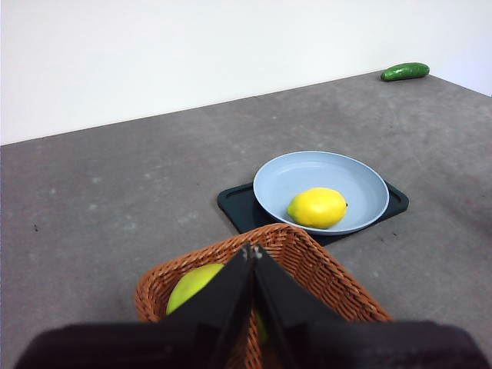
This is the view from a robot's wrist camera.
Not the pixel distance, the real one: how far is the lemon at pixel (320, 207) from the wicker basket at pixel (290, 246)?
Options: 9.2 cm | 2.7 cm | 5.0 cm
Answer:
9.2 cm
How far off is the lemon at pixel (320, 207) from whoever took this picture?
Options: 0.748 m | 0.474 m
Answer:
0.474 m
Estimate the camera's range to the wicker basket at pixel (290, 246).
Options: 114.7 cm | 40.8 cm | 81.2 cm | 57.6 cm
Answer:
40.8 cm
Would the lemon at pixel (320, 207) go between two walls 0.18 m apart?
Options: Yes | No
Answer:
Yes
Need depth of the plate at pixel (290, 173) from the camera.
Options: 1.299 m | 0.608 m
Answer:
0.608 m
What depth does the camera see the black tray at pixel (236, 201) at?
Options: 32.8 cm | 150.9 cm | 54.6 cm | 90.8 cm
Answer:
54.6 cm
